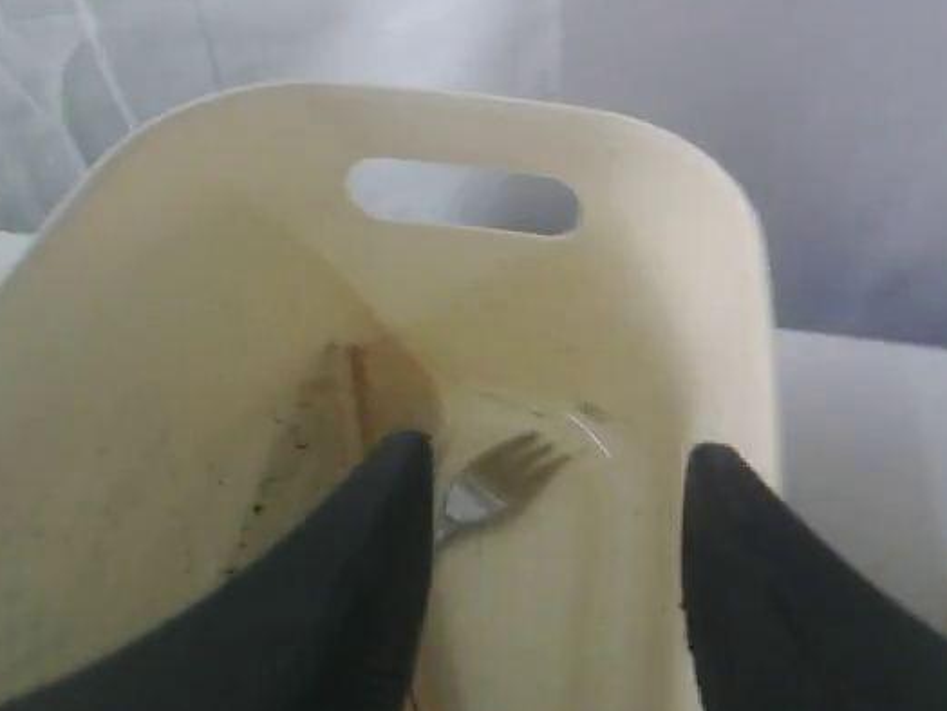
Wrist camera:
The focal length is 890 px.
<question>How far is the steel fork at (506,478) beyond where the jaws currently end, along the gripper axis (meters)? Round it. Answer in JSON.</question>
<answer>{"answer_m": 0.20}</answer>
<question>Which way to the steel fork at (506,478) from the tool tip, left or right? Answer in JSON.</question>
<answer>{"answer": "left"}</answer>
